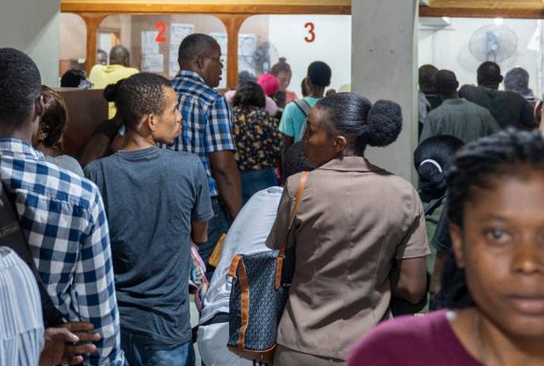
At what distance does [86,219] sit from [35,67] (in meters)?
0.57

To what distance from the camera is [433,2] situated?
9882mm

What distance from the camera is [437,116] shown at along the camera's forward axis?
286 inches

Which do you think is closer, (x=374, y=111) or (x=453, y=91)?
(x=374, y=111)

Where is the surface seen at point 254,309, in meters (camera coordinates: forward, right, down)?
(3.38, -0.06, 0.45)

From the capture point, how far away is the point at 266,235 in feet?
12.1

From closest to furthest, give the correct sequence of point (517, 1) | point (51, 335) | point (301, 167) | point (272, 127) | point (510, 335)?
1. point (510, 335)
2. point (51, 335)
3. point (301, 167)
4. point (272, 127)
5. point (517, 1)

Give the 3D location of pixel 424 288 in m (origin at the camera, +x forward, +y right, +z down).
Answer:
(3.31, 0.53, 0.36)

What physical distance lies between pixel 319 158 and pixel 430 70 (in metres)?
6.66

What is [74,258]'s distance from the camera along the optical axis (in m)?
2.61

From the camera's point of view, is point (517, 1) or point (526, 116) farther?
point (517, 1)

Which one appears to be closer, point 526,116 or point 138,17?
point 526,116

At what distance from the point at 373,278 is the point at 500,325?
170cm

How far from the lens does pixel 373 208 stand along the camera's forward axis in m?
3.18

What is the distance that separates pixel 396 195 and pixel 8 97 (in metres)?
1.31

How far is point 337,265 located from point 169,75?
9202 mm

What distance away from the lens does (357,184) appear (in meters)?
3.21

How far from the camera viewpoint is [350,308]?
127 inches

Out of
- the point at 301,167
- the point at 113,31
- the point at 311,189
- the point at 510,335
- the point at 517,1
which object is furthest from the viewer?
the point at 113,31

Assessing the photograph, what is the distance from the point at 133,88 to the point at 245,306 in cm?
105

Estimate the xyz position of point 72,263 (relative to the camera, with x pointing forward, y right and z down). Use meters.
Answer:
(2.61, -0.55, 0.22)

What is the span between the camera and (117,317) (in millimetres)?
2767

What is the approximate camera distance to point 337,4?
435 inches
